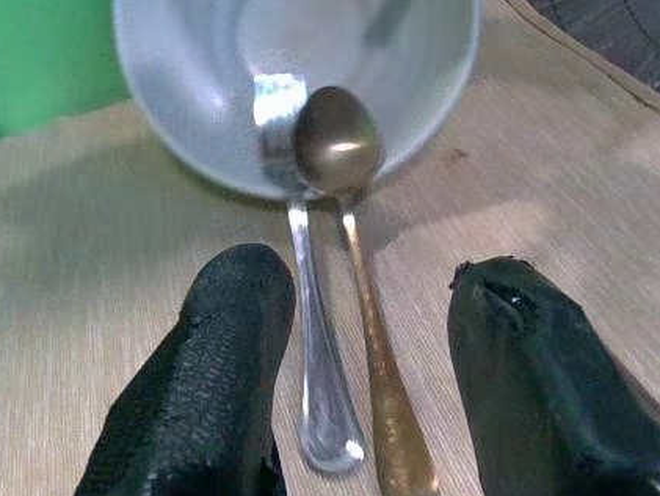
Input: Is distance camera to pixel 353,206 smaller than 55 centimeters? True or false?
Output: true
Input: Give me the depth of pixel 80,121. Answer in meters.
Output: Roughly 0.384 meters.
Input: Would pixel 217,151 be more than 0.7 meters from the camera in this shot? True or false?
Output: false
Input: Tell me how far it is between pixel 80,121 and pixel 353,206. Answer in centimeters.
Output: approx 19.8 centimeters
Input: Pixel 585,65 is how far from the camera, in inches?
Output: Roughly 13.9 inches from the viewpoint.
